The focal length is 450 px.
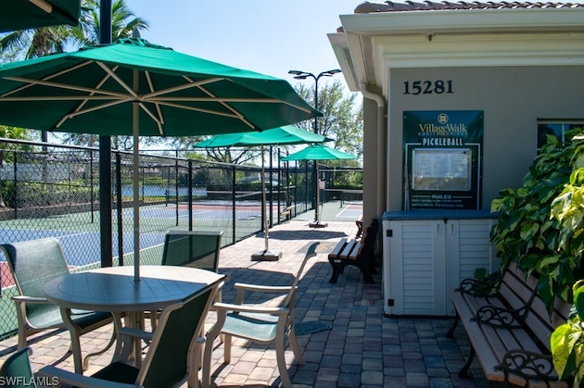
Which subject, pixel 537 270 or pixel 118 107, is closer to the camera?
pixel 537 270

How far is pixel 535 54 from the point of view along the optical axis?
5177 mm

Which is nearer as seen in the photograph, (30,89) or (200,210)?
(30,89)

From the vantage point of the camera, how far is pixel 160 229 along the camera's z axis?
1272 centimetres

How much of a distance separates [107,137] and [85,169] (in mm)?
7477

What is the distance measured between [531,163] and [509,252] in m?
1.83

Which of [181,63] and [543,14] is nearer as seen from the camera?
[181,63]

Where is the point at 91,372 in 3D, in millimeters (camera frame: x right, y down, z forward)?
(-1635, 1457, 3691)

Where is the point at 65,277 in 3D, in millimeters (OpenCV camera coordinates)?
(-1765, 650, 3531)

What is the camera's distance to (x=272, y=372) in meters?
3.69

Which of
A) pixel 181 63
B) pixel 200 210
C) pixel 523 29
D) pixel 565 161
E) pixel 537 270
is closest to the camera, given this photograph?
pixel 181 63

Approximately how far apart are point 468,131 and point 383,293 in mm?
2194

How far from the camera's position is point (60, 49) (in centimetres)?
2104

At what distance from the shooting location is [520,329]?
3263 millimetres

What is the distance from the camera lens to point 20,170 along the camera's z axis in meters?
10.5

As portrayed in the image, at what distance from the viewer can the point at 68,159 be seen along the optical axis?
1146 cm

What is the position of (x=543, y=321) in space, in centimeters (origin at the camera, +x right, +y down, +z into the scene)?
(173, 88, 311)

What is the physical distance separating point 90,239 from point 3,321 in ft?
24.1

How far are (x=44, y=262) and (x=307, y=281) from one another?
382 cm

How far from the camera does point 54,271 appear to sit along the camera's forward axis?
3.92m

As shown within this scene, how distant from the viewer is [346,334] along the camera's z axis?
453 centimetres

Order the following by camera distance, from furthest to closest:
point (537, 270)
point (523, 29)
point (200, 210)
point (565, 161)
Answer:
point (200, 210) → point (523, 29) → point (565, 161) → point (537, 270)

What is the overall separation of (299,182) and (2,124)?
15097mm
